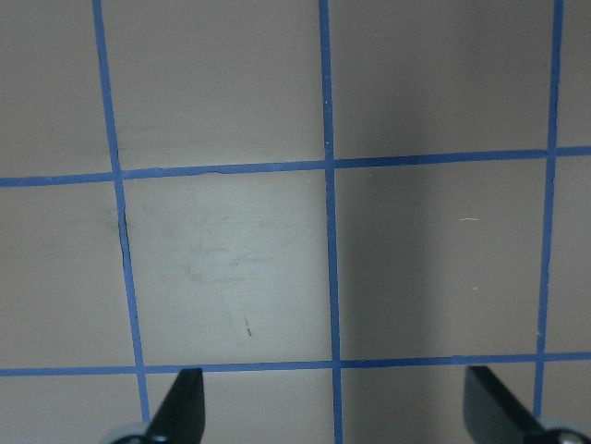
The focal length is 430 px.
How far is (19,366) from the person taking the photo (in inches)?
20.89

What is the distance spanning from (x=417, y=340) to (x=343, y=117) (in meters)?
0.272

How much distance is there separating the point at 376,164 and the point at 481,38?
0.550 feet

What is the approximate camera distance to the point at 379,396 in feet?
1.702

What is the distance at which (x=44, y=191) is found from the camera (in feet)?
1.611

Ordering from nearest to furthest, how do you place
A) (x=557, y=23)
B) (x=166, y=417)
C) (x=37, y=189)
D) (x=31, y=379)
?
(x=166, y=417) → (x=557, y=23) → (x=37, y=189) → (x=31, y=379)

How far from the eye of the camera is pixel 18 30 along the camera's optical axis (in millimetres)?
461

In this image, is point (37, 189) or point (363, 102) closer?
point (363, 102)

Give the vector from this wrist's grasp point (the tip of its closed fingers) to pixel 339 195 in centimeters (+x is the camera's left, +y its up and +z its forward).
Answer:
(-3.3, 8.7, 31.8)

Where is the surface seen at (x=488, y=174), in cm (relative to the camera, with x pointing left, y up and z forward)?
(-20.8, 5.1, 46.8)

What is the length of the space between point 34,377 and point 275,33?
0.506 metres

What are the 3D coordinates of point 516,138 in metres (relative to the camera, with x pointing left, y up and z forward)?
(-0.234, 0.090, 0.460)

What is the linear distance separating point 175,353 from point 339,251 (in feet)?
0.773

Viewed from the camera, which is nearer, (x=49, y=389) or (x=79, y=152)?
(x=79, y=152)

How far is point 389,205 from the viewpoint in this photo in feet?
1.570

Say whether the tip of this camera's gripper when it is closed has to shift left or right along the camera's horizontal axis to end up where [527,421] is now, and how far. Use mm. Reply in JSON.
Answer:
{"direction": "right", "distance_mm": 48}

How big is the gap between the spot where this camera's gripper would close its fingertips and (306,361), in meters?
0.371

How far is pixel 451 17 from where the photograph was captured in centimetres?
44.2

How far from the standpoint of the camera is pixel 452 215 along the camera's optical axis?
1.567 ft

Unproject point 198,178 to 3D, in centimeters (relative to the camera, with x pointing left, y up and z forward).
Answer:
(11.4, 4.8, 48.2)

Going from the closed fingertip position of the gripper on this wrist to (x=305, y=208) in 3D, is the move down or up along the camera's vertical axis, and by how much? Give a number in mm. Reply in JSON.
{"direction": "up", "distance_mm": 73}

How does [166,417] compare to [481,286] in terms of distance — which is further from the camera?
[481,286]

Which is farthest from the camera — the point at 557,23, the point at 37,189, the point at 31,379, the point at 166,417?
the point at 31,379

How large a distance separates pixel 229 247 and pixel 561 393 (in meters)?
0.433

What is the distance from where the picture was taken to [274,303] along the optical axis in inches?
19.83

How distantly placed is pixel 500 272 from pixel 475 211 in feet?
0.255

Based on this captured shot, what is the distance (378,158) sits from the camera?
47.0 centimetres
